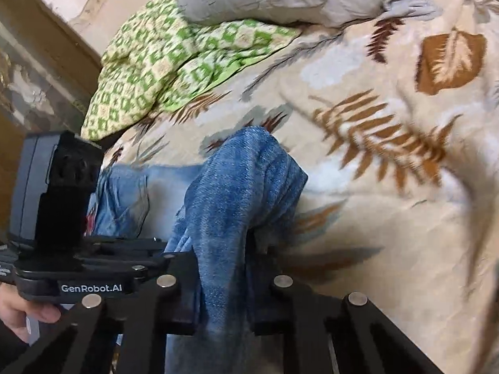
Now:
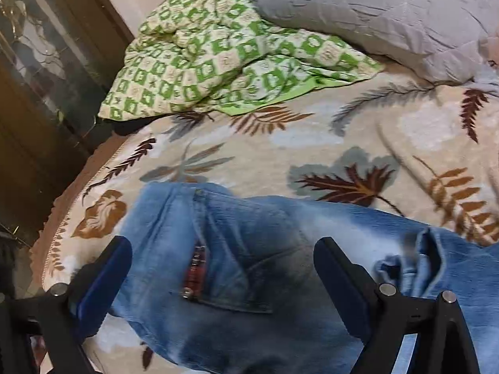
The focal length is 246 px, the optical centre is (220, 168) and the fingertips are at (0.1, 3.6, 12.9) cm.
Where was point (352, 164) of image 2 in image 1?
[249, 121]
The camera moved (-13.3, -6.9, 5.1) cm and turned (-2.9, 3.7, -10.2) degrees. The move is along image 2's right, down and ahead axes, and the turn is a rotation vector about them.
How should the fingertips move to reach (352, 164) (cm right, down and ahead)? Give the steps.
In image 1: (249, 121)
Lens distortion: too large to triangulate
Depth ≈ 27.7 cm
Right of the camera ≈ 16.6 cm
Down from the camera ≈ -0.5 cm
Offset = (right, down, depth) - fingertips = (16.6, -0.5, 27.7) - (0.1, 3.6, 12.9) = (16.5, -4.1, 14.8) cm
Between the fingers? no
